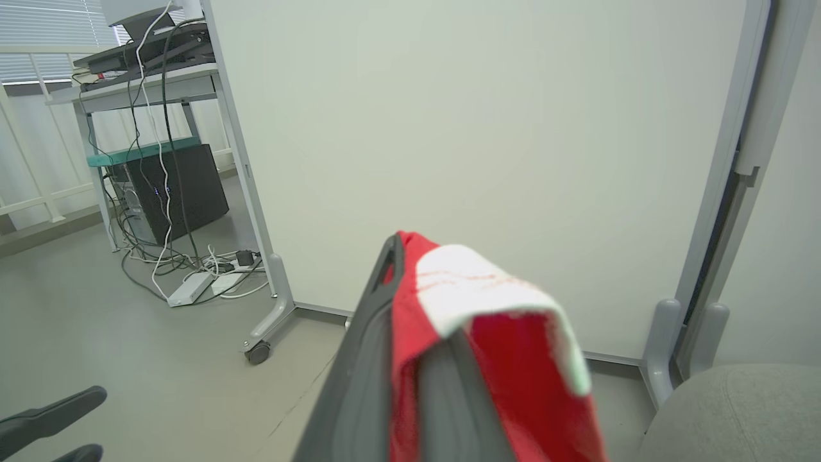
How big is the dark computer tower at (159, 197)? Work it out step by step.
True size ≈ 53.6 cm
Edge pixels: (121, 209), (220, 180)
Apparent size = √((220 - 121)² + (209 - 180)²) = 103 px
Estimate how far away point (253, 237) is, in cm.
165.8
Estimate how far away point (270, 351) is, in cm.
87.8
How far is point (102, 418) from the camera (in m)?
0.705
